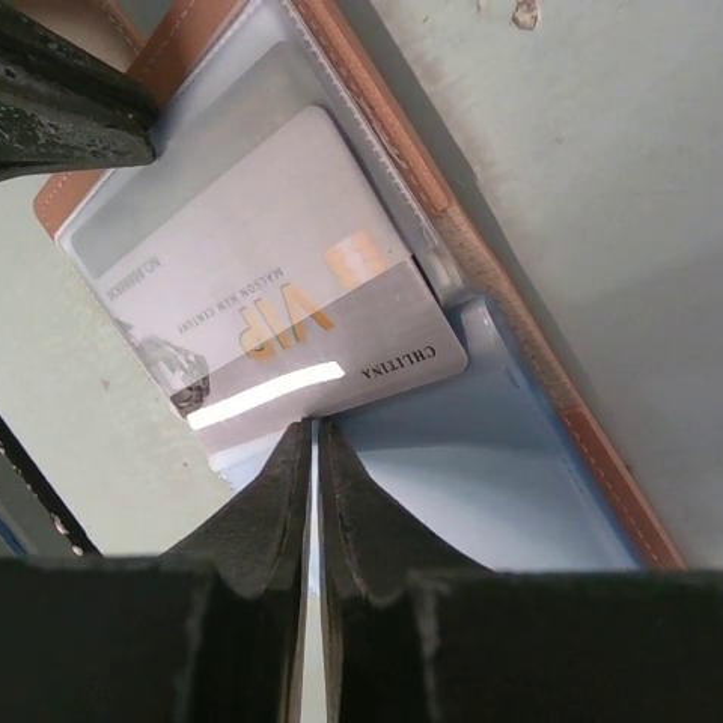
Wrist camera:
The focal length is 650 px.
Work out how far the card holder is from the camera's viewpoint.
a) 0.05 meters b) 0.26 meters c) 0.12 meters d) 0.03 meters
=> c
Grasp planning: width of the thin credit card near column 268, row 300?
a) 0.05 meters b) 0.11 meters c) 0.01 meters d) 0.03 meters
=> a
